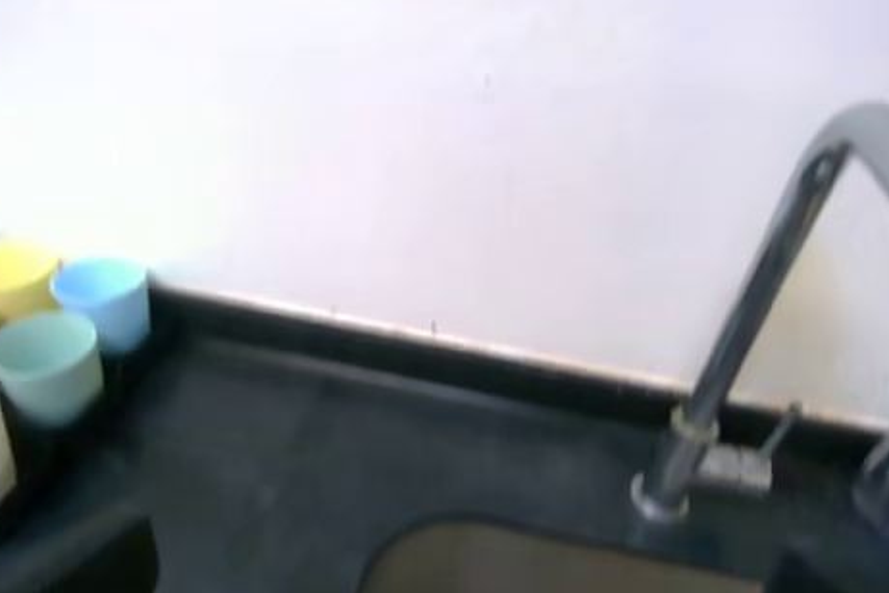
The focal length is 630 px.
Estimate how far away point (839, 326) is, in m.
0.552
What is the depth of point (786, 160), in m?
0.479
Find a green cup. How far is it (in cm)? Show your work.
Position in the image: (43, 353)
Opposite edges: (30, 316), (66, 424)
Apparent size = √((66 - 30)² + (424 - 316)²) = 114 px
Physical size ≈ 9.5 cm
Distance = focal length · physical size / apparent size = 630 · 9.5 / 114 = 52.5 cm
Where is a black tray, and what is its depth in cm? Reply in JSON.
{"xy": [47, 449], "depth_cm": 47.1}
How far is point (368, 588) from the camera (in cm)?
46.4
